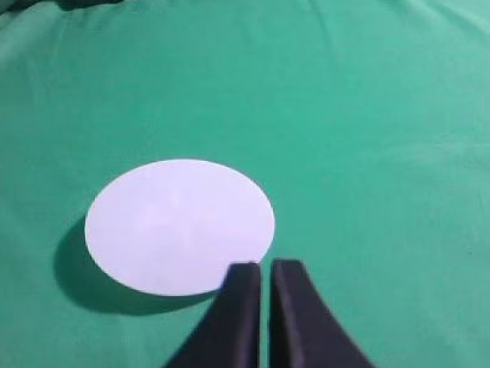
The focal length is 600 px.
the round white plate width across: 11.7 cm
